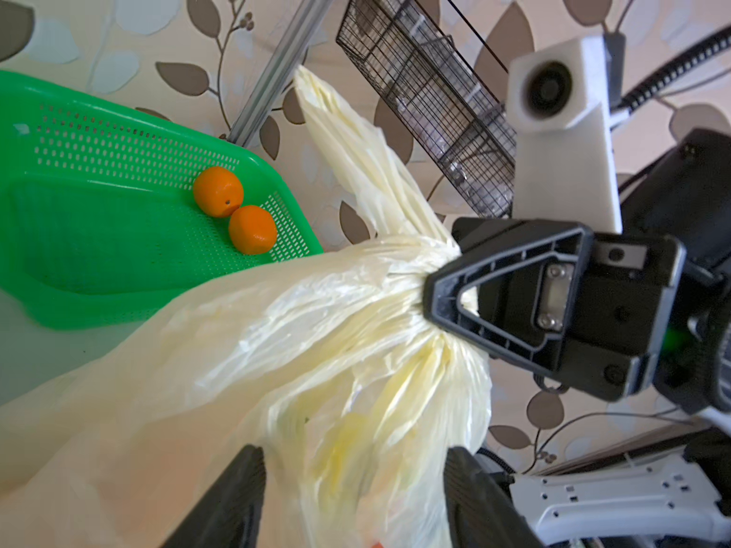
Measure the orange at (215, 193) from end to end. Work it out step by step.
Physical size ≈ 7.2 cm
Edge pixels: (201, 209), (234, 175)
Apparent size = √((234 − 201)² + (209 − 175)²) = 47 px
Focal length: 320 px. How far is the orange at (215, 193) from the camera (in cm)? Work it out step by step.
Depth = focal length × physical size ÷ apparent size = 320 × 7.2 ÷ 47 = 49.0 cm
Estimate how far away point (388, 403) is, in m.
0.111
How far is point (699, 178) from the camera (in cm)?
18.0
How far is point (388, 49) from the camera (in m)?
0.562
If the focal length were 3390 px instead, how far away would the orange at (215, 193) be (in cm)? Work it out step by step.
Depth = focal length × physical size ÷ apparent size = 3390 × 7.2 ÷ 47 = 519.3 cm
